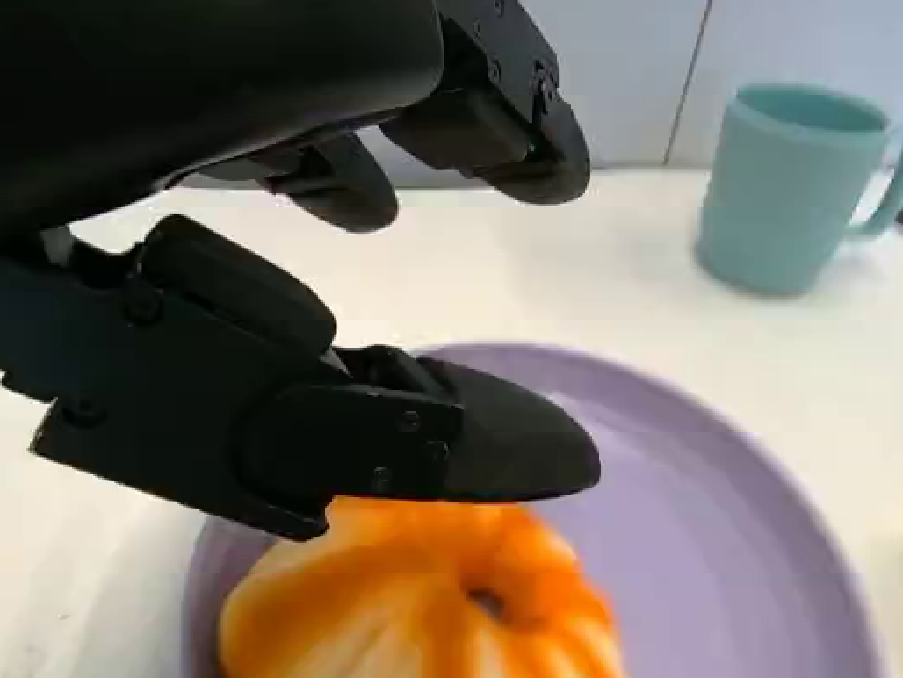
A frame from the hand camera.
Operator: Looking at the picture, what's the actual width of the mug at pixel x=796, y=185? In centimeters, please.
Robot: roughly 9.9 centimeters
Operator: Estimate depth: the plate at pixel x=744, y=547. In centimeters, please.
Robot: roughly 22.8 centimeters
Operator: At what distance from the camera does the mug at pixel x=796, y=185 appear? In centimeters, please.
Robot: roughly 31.8 centimeters
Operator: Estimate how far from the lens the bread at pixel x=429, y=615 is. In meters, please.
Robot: roughly 0.174 meters
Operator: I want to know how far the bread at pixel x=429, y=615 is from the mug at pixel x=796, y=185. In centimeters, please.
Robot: roughly 25.2 centimeters
